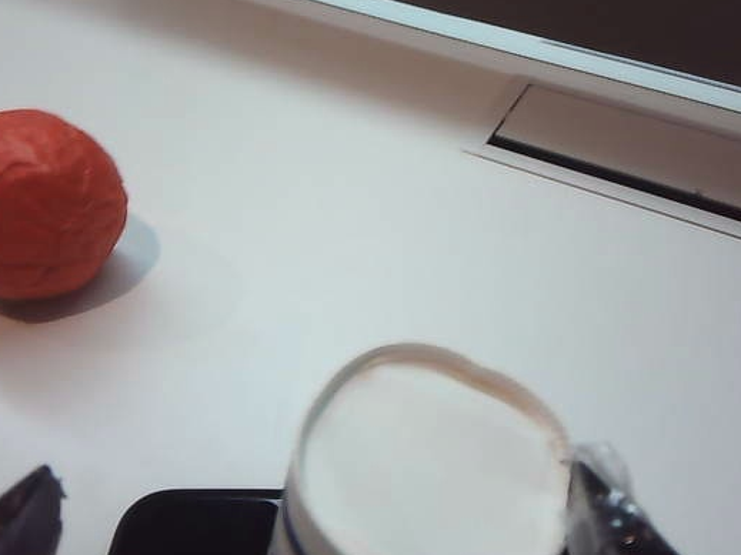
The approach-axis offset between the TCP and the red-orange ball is 136 mm.
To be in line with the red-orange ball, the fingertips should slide 120 mm to the left.
